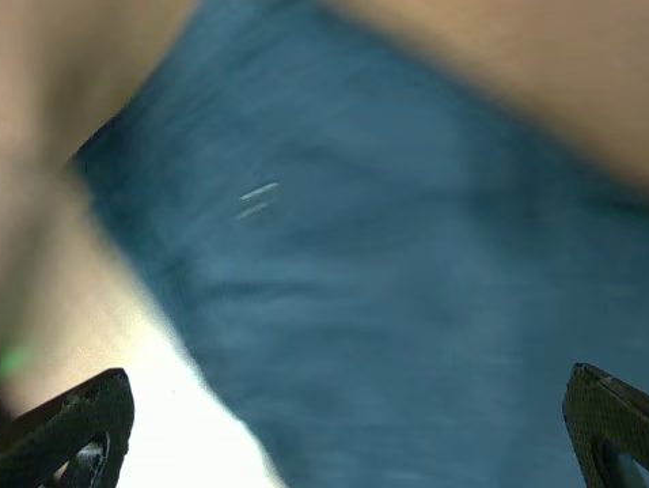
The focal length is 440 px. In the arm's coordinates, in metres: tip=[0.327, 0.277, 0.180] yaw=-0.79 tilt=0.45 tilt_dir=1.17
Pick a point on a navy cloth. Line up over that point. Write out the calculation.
Navy cloth: pixel (390, 292)
Where the gripper would land: (401, 292)
Offset right in the picture: about -0.007 m
Offset up in the picture: about -0.001 m
Picture right, in the arm's axes = (cos(yaw), sin(yaw)) = (cos(-0.79), sin(-0.79)) = (0.704, -0.710)
Picture up, in the arm's axes = (-sin(yaw), cos(yaw)) = (0.710, 0.704)
Move = offset right * picture right + offset up * picture up = -0.007 * (0.704, -0.710) + (-0.001) * (0.710, 0.704) = (-0.006, 0.004) m
Target = tip + move = (0.327, 0.277) + (-0.006, 0.004) = (0.321, 0.281) m
Distance to move = sqrt((-0.006)^2 + 0.004^2) = 0.007 m
Lined up to begin with (within 0.02 m)? 0.007 < 0.02, so yes
